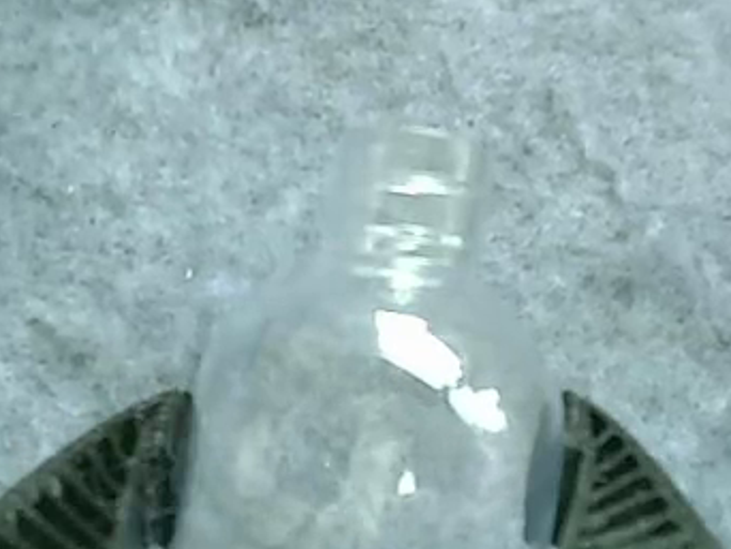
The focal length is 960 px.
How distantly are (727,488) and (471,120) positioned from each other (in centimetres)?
7.5

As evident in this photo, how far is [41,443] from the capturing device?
5.74 inches

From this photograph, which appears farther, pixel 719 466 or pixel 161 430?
pixel 719 466

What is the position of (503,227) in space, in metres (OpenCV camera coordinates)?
(0.024, -0.008, 0.172)

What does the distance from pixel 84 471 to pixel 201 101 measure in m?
0.084

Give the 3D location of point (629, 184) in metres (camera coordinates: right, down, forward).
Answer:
(0.048, -0.016, 0.179)

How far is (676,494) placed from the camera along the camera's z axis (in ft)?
0.357

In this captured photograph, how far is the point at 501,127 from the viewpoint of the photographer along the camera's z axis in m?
0.178

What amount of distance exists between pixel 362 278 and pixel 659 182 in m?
0.065

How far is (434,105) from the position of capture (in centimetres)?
17.7

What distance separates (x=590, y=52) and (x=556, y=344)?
0.194 feet

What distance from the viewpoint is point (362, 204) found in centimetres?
16.2

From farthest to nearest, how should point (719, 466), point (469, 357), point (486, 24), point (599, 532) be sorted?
point (486, 24) > point (719, 466) > point (469, 357) > point (599, 532)

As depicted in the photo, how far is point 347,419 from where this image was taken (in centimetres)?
13.5

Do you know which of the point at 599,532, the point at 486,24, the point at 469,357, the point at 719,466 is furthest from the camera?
the point at 486,24

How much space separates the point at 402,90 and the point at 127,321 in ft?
0.216

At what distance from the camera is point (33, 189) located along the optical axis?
6.23 inches

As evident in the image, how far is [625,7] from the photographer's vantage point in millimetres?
192

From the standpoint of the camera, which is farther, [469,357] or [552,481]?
[469,357]

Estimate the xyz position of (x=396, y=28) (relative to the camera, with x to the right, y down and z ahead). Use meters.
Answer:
(0.006, -0.046, 0.181)

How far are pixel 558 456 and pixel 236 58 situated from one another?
9.4cm

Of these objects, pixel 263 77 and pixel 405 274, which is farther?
pixel 263 77

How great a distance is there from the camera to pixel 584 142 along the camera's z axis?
180 millimetres
